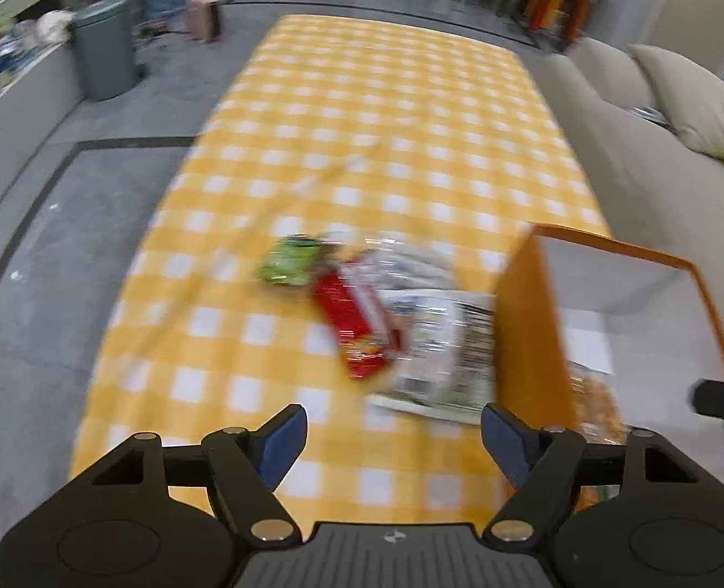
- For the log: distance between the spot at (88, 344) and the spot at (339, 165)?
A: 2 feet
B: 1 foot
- A
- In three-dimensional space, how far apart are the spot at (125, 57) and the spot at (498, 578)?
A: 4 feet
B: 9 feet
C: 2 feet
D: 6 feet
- D
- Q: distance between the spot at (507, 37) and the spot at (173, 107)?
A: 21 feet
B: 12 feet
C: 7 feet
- C
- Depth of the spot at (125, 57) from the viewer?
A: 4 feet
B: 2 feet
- A
